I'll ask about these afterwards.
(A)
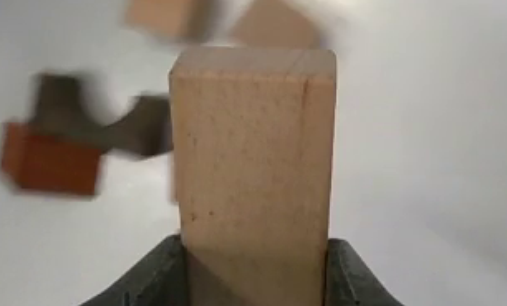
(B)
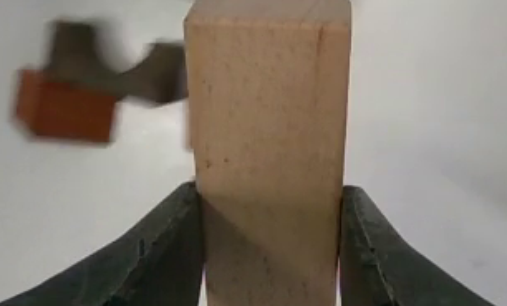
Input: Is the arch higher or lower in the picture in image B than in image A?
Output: Higher.
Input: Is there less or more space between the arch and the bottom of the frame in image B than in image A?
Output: More.
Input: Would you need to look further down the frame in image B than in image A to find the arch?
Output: No.
